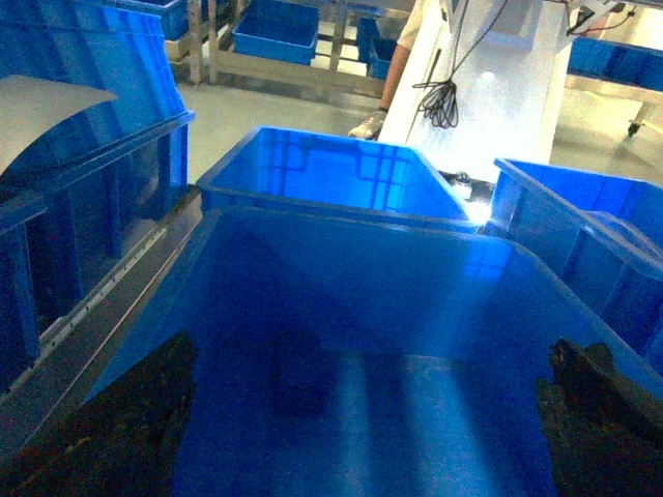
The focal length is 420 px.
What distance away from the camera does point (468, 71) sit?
1.122 m

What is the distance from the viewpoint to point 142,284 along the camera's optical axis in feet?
1.746

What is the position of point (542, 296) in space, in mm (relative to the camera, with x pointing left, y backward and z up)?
(-183, -380, -35)

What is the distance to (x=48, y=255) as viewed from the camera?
41.9 centimetres

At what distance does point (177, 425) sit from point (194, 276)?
230 millimetres

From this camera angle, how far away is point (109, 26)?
1.811 feet

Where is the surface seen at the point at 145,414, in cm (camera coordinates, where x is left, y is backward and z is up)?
(3.6, -7.6, -2.9)

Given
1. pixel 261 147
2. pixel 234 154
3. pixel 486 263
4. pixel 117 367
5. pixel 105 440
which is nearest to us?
pixel 105 440

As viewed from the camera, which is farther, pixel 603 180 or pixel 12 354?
pixel 603 180

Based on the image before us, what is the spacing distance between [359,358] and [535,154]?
92.2cm

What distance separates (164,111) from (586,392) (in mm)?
741

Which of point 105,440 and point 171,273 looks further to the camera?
point 171,273

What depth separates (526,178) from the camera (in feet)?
2.360

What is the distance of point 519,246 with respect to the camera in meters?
0.433

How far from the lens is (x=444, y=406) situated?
433 millimetres

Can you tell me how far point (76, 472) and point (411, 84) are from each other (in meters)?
1.319

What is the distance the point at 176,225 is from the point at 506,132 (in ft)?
2.941

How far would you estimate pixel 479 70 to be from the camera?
3.654ft

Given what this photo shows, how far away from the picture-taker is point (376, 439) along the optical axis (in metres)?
0.388

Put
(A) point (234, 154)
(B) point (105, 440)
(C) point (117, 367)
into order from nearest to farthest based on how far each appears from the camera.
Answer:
(B) point (105, 440)
(C) point (117, 367)
(A) point (234, 154)

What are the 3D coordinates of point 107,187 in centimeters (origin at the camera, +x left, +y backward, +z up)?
(29.3, -52.3, 8.9)

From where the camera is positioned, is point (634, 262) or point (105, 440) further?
point (634, 262)
